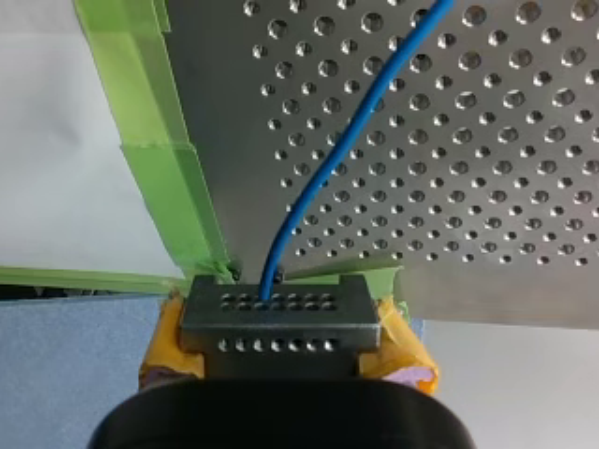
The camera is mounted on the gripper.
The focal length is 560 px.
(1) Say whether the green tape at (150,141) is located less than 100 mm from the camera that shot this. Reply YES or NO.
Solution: NO
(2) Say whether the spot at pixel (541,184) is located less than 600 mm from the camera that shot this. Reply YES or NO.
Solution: YES
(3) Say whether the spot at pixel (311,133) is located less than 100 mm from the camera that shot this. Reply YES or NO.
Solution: NO
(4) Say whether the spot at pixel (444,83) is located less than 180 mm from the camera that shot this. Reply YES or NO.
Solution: NO
